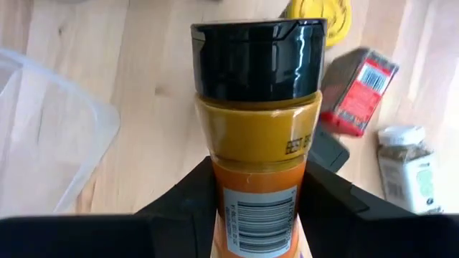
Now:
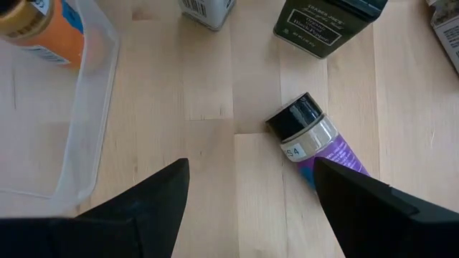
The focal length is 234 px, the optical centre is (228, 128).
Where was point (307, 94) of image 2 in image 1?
hidden
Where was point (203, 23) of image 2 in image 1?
hidden
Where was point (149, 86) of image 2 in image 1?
[156, 151]
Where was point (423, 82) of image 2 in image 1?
hidden
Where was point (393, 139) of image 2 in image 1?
hidden
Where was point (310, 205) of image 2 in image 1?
out of view
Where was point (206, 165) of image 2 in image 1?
hidden
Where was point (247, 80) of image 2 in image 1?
hidden
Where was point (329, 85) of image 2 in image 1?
hidden
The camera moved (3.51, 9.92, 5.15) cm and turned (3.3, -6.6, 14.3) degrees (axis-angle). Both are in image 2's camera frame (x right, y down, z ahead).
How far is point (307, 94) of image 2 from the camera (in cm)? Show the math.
Same point in image 1: hidden, so can't triangulate
Estimated depth ≈ 19.2 cm
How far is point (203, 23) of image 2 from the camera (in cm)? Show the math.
Same point in image 1: hidden, so can't triangulate
Estimated depth ≈ 21.8 cm
